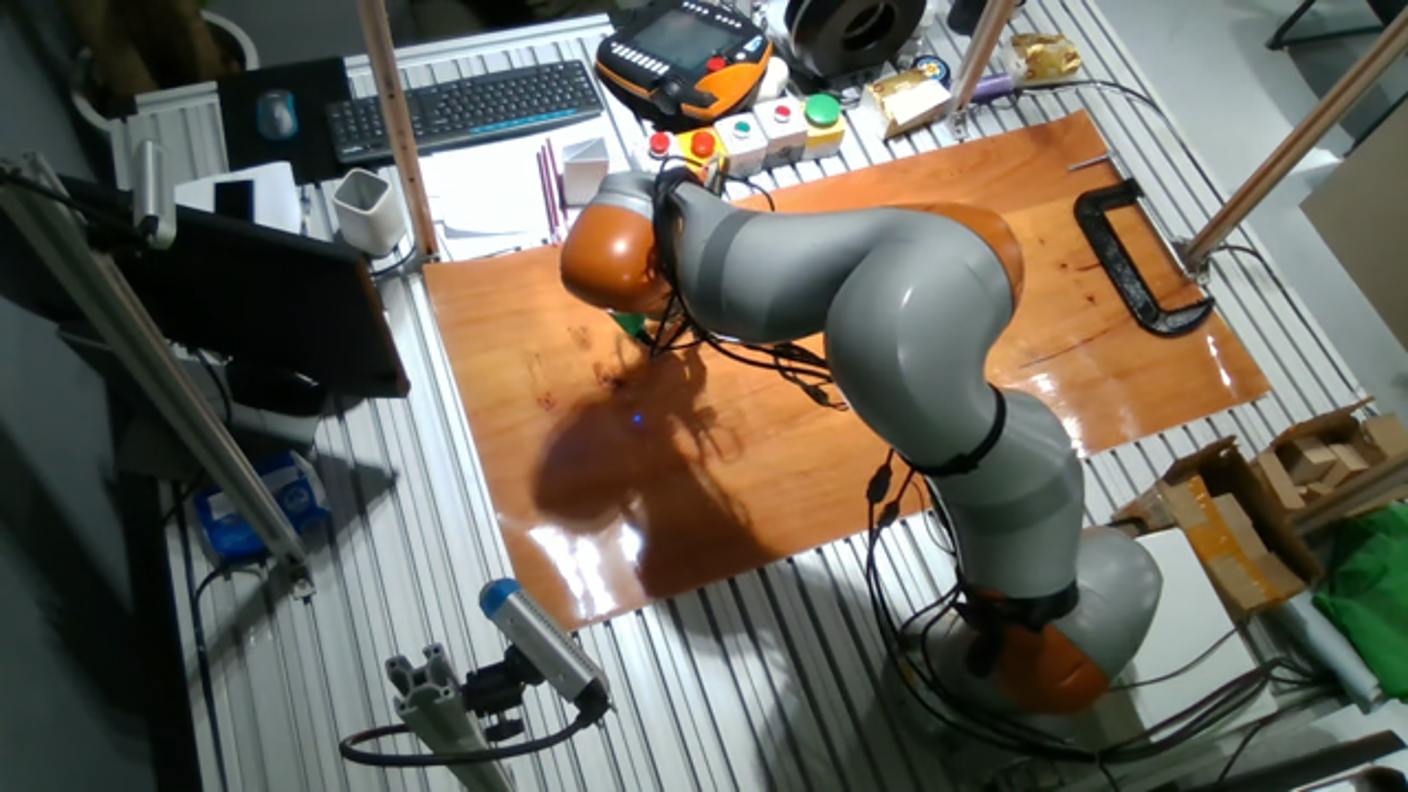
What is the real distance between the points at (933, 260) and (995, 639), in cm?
37.7
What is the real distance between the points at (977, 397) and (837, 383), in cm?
11.8
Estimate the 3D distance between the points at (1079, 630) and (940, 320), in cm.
34.7
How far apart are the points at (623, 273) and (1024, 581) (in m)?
0.506
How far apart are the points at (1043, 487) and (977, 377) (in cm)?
13.3
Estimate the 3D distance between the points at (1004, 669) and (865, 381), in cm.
34.3
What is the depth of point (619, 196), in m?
1.103
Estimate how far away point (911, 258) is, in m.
0.832
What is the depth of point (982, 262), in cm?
83.0
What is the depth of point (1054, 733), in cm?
96.8
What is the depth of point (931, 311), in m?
0.804
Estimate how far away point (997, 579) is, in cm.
93.5
